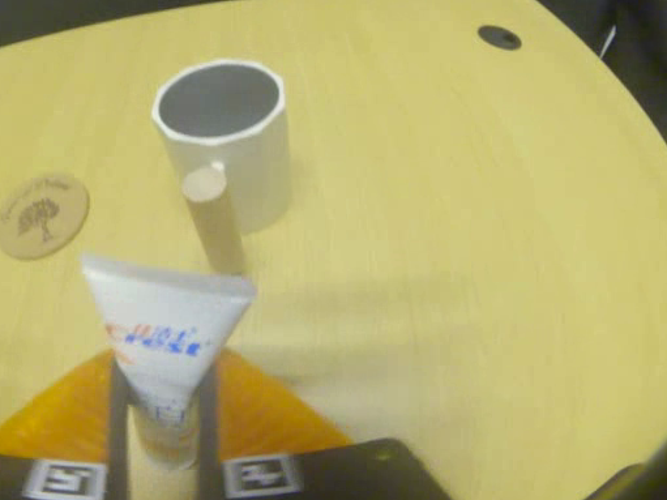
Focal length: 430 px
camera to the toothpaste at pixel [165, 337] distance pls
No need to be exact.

11 centimetres

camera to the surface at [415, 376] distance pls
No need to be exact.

24 centimetres

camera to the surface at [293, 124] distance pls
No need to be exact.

34 centimetres

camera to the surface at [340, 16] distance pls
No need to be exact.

44 centimetres

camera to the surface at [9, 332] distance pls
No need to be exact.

23 centimetres

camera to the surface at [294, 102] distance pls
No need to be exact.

35 centimetres

